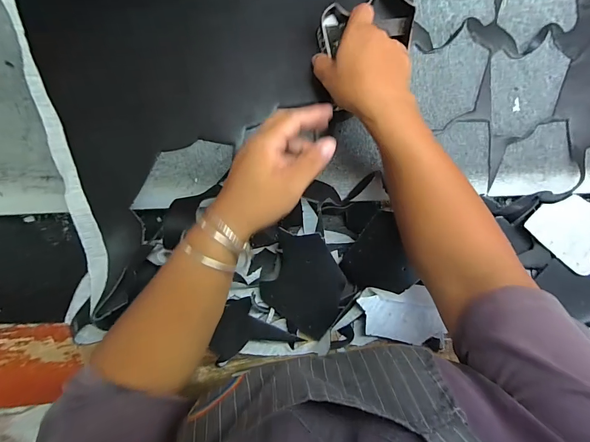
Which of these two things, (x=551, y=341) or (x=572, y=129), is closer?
(x=551, y=341)

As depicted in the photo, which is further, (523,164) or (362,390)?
(523,164)

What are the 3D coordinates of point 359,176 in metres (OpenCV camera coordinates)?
(0.082, -0.056, 0.426)

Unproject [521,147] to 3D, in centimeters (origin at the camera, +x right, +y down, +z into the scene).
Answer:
(29.6, -9.6, 42.9)

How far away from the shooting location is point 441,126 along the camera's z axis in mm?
427

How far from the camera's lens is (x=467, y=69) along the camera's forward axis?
16.67 inches

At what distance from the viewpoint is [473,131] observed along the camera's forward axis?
0.43 m

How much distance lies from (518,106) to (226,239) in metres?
0.41

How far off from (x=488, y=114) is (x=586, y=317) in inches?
11.63

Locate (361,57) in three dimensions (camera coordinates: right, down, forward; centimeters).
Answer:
(6.6, -16.0, 32.7)

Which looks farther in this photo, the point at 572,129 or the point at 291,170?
the point at 572,129

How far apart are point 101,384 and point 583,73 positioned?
0.65 meters

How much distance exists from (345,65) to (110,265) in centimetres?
35.0

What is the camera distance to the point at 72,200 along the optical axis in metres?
0.41

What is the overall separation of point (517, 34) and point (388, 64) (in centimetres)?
23.3

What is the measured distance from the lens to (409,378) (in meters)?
0.26

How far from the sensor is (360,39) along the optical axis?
0.33 m

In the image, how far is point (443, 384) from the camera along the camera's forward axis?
0.801 ft

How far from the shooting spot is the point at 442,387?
242 mm

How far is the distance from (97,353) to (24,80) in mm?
327

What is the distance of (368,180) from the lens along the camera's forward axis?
16.78 inches
